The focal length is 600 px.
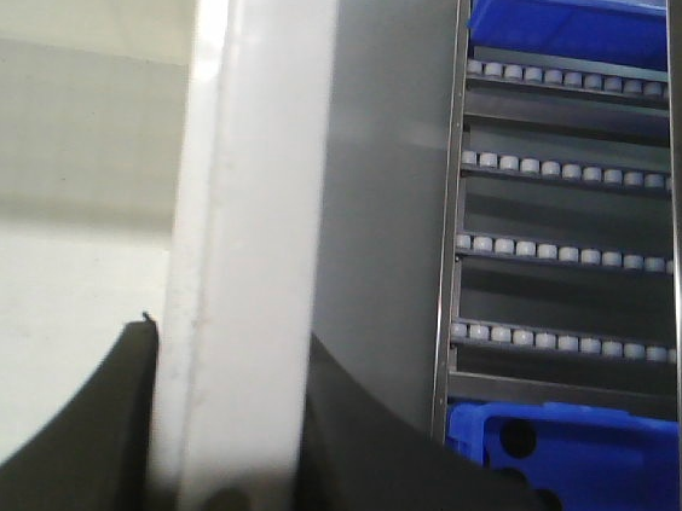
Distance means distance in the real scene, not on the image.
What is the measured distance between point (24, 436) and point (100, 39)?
7.79 inches

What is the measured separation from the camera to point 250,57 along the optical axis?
0.085 meters

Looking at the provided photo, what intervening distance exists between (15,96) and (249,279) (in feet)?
0.831

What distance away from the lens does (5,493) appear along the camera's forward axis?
0.060 meters

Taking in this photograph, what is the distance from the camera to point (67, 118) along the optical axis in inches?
10.94

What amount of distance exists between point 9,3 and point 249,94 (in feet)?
0.914

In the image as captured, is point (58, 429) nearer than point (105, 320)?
Yes

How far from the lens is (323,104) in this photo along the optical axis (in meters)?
0.087

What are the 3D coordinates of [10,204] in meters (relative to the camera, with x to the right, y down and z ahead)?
(-0.152, -0.023, 0.274)

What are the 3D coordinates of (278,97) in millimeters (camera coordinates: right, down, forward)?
(-9, -23, 85)

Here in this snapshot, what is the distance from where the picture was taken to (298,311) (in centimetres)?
8.2

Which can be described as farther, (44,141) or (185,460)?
(44,141)

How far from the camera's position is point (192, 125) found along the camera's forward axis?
84 millimetres

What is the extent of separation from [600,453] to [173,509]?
0.935m

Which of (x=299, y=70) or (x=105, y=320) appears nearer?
(x=299, y=70)

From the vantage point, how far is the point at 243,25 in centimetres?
8.6

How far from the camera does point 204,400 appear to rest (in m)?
0.078

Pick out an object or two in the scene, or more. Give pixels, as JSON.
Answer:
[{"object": "metal roller shelf", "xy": [562, 249]}]
